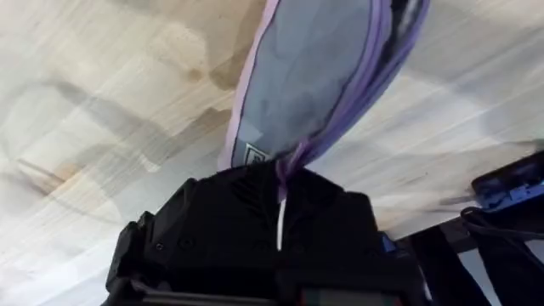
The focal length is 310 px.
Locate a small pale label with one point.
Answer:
(253, 156)

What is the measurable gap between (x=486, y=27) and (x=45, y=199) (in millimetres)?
455

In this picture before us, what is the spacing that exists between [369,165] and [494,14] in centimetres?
18.2

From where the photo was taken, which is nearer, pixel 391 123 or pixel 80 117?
pixel 80 117

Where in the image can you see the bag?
(314, 76)

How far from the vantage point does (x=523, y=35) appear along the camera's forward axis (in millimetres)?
260

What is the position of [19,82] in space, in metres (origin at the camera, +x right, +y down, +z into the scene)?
(-0.197, -0.051, 0.239)

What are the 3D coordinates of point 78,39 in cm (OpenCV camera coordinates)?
(-14.0, -7.8, 22.1)

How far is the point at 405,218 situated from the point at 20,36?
1.558 ft

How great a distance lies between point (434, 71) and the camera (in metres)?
0.277

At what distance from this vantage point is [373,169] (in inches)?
14.39

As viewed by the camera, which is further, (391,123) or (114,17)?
(391,123)

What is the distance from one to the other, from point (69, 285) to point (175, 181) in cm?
30.5

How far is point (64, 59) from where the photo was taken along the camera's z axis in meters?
0.231

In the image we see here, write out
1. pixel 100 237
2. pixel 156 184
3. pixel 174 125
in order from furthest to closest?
pixel 100 237 → pixel 156 184 → pixel 174 125

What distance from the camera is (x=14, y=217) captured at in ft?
1.153

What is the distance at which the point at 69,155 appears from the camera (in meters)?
0.297

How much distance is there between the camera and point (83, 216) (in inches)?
14.34

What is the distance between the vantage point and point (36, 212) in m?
0.350
